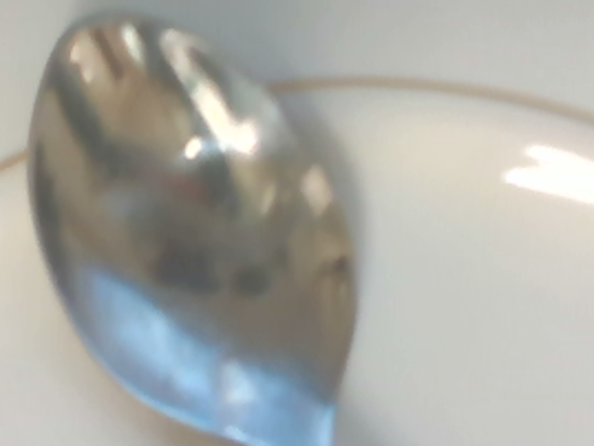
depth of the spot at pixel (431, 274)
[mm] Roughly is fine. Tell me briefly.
Depth: 178mm.
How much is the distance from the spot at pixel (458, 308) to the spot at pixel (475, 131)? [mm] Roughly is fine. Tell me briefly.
I'd say 24mm.
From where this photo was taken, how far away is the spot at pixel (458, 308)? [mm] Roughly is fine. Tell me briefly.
Depth: 177mm.
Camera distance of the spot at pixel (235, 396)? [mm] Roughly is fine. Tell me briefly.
I'd say 170mm.
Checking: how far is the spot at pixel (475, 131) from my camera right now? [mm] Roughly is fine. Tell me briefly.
That's 180mm.
